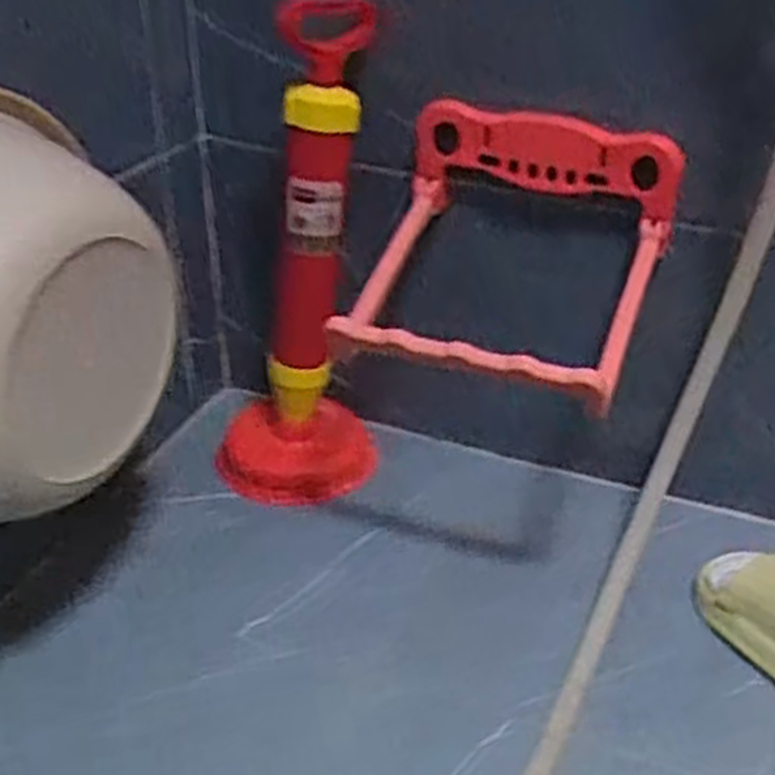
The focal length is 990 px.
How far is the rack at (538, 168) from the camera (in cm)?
74.9
